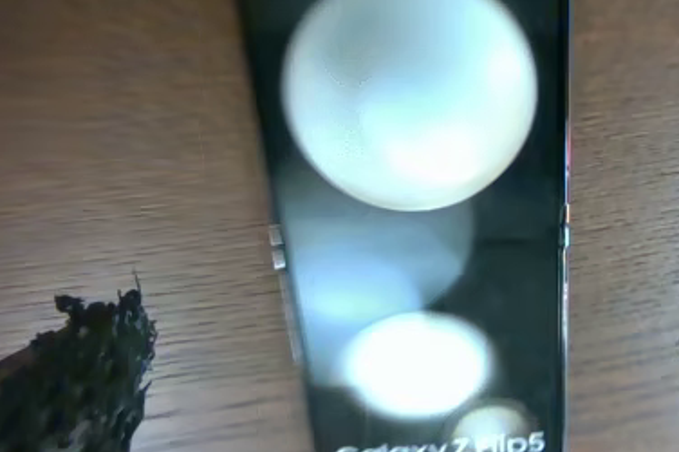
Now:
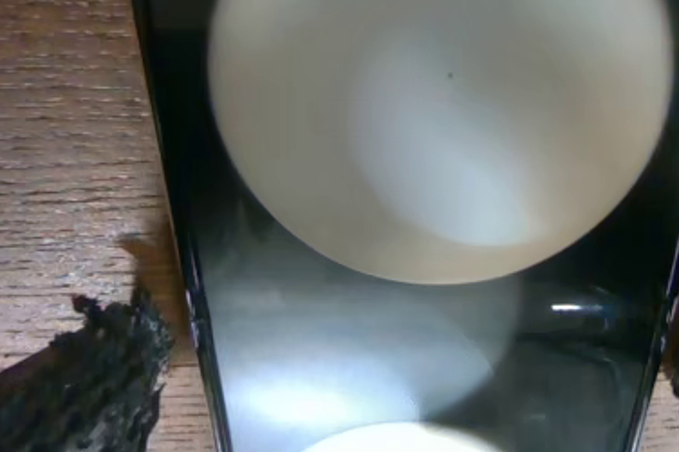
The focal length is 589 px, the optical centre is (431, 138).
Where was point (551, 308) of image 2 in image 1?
[495, 222]
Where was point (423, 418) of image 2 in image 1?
[424, 307]
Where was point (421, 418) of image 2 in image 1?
[423, 307]
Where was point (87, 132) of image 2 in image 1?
[212, 141]
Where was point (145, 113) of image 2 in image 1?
[246, 126]
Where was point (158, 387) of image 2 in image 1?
on the gripper
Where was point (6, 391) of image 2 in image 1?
on the gripper
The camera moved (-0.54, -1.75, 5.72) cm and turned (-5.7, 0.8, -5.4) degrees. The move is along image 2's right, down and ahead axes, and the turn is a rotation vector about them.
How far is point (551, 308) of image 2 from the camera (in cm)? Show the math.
In image 1: (495, 222)
Lens distortion: small
With the camera's turn undone = (495, 222) rotated by (5.7, -0.8, 5.4) degrees = (481, 168)
Parallax in y = 168 - 308 = -140 px
Pixels from centre = 168 - 138 = 30 px
Depth = (focal length * move down - pixels from centre * move ahead) / parallax = (589 * (-1.75) - 30 * 5.72) / (-140) = (-1030.75 - 171.6) / (-140) = -1202.35 / (-140) = 8.6 cm
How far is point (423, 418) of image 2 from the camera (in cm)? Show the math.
In image 1: (424, 307)
Lens distortion: small
With the camera's turn undone = (424, 307) rotated by (5.7, -0.8, 5.4) degrees = (403, 244)
Parallax in y = 244 - 418 = -174 px
Pixels from centre = 244 - 138 = 106 px
Depth = (focal length * move down - pixels from centre * move ahead) / parallax = (589 * (-1.75) - 106 * 5.72) / (-174) = (-1030.75 - 606.32) / (-174) = -1637.07 / (-174) = 9.4 cm
